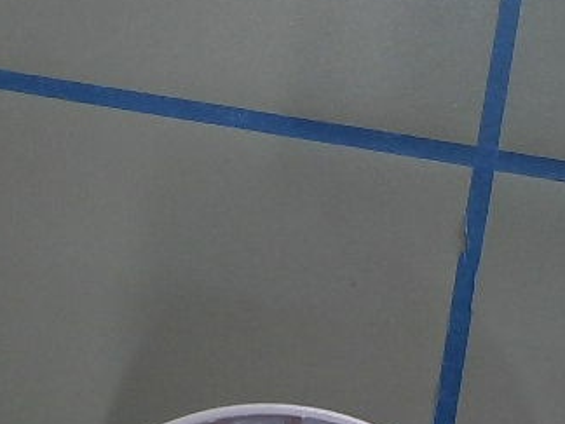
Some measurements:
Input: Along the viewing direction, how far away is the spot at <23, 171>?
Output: Approximately 40.8cm.
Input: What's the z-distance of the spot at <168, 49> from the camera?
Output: Approximately 40.2cm.
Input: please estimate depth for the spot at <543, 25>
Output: Approximately 37.5cm.
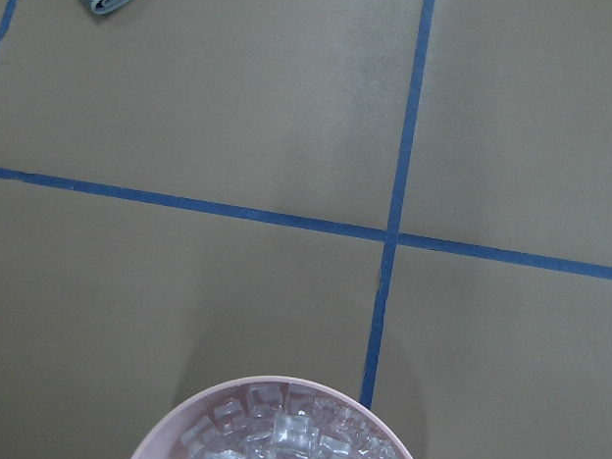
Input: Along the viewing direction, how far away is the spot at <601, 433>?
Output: Approximately 34.9cm.
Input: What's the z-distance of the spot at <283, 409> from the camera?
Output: Approximately 31.4cm.
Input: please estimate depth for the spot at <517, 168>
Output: Approximately 38.3cm.
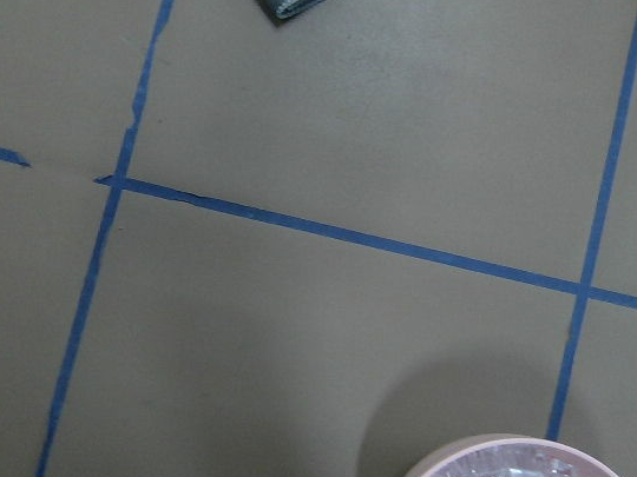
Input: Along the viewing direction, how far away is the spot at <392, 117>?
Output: Approximately 46.4cm.
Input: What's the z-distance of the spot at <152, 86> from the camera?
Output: Approximately 46.1cm.
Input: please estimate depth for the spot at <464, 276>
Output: Approximately 45.8cm.
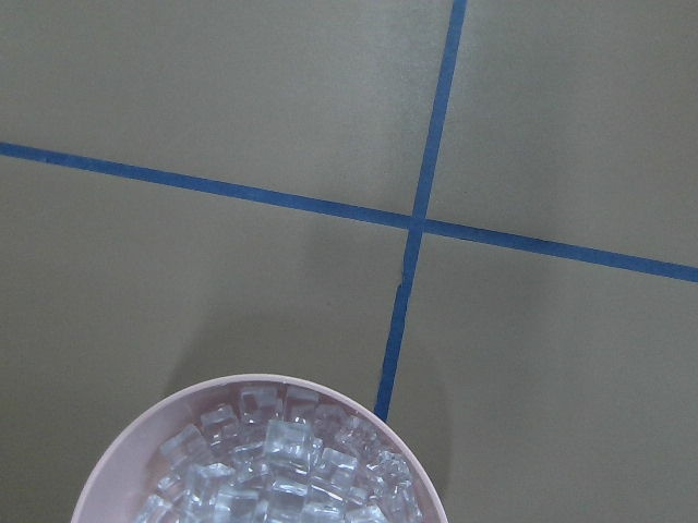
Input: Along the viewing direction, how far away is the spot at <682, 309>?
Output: Approximately 34.6cm.
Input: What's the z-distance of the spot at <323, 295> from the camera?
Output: Approximately 36.2cm.
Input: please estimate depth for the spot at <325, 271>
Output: Approximately 36.4cm.
